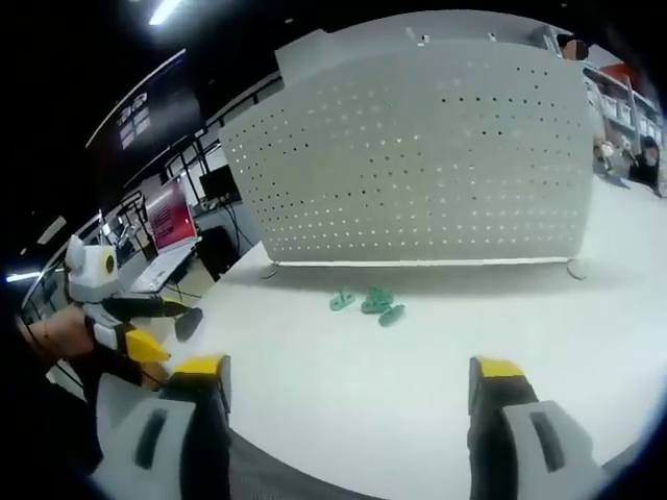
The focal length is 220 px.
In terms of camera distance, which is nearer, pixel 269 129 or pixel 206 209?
pixel 269 129

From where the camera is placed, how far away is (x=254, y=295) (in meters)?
0.470

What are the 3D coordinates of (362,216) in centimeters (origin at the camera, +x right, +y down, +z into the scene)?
(2.7, -7.1, 38.9)

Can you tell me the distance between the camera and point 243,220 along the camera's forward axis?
2397 millimetres

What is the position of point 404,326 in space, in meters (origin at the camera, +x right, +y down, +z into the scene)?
(0.084, 0.102, 0.300)

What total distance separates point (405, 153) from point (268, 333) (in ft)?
1.230

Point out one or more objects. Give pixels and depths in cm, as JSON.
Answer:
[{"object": "white perforated mounting plate", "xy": [417, 156], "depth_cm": 29.4}, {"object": "white table", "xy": [438, 385], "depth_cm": 20.8}]

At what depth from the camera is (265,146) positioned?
367 mm

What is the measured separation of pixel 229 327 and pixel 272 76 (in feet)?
13.648

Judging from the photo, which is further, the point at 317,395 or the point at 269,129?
the point at 269,129

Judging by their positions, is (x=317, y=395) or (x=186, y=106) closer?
(x=317, y=395)

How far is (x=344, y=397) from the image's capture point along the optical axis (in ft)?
0.754

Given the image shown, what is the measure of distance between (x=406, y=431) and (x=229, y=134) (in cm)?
58.5

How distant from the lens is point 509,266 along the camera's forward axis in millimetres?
324

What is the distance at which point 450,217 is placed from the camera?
329mm

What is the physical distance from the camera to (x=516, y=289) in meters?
0.278

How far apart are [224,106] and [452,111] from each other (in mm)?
4990

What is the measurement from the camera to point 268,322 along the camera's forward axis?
15.05 inches
